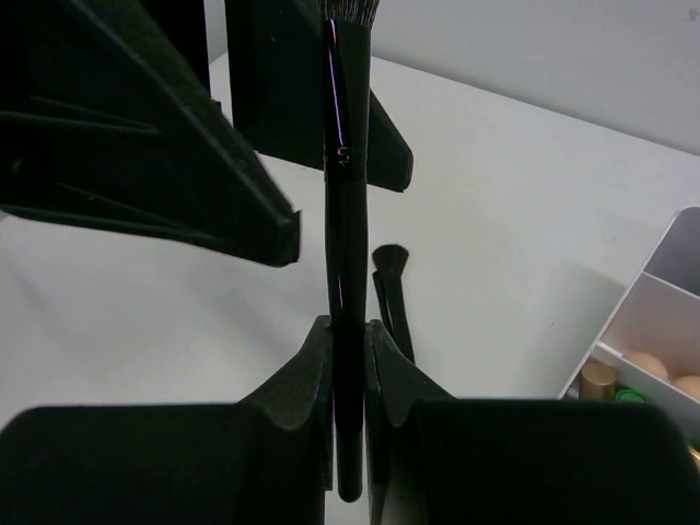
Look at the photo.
Camera distance of the surface at <502, 302>, in centimetres? 40.5 centimetres.
Who's farther from the camera here, the surface at <132, 103> or the surface at <416, 270>? The surface at <416, 270>.
How far is the surface at <212, 358> from me, looking through this camera, in centimetres? 43.6 centimetres.
Which is nearer in depth, the surface at <230, 300> or the surface at <224, 60>? The surface at <230, 300>.
In this picture, how far from the camera is the surface at <149, 24>, in centimetres? 8.8 centimetres.
In three-dimensional space, how far apart are the surface at <212, 358> and the surface at <416, 270>, in centimetres? 22.6 centimetres.
